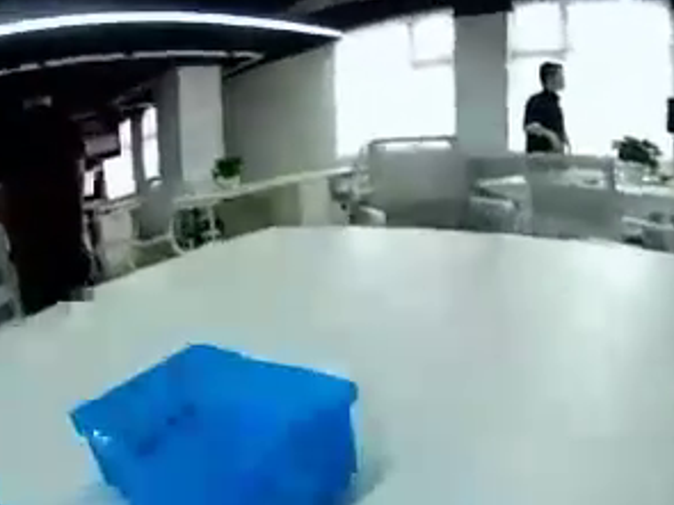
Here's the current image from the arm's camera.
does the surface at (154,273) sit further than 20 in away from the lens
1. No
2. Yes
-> 2.
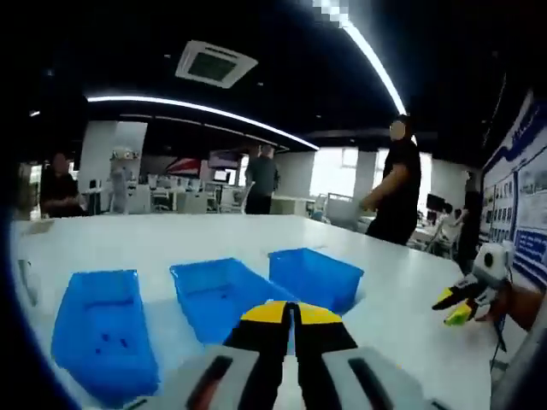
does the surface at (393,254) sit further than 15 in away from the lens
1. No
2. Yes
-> 2.
